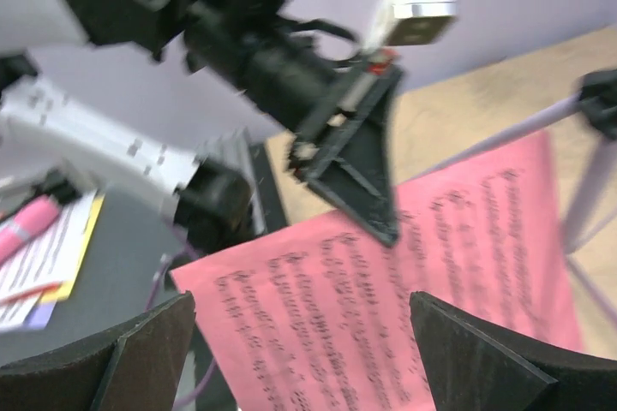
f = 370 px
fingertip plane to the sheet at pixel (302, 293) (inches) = 3.1
